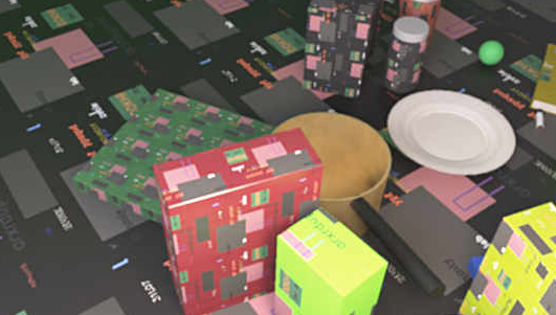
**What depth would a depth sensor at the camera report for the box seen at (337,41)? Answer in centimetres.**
Maybe 97.7 centimeters.

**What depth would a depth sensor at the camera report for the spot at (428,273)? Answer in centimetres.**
Maybe 64.4 centimeters.

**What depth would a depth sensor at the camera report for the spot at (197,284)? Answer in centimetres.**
Maybe 68.3 centimeters.

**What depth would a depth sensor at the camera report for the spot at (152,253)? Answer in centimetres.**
Maybe 79.9 centimeters.

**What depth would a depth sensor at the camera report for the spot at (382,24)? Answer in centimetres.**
Maybe 121.2 centimeters.

